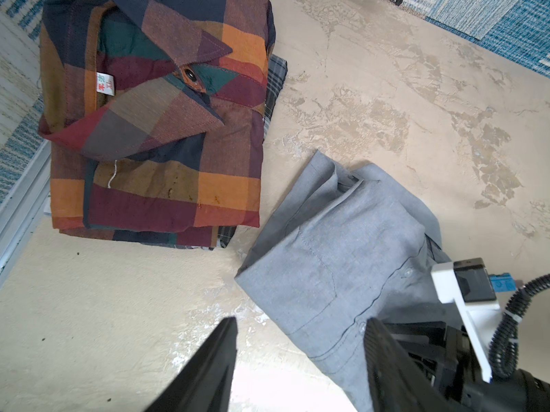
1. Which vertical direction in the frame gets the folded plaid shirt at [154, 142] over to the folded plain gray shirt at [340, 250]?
down
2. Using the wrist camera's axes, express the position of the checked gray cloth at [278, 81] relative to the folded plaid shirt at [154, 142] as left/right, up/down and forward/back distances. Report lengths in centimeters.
10.8 to the right; 10.8 up; 11.2 forward
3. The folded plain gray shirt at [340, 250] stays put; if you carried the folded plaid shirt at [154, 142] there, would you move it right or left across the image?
right
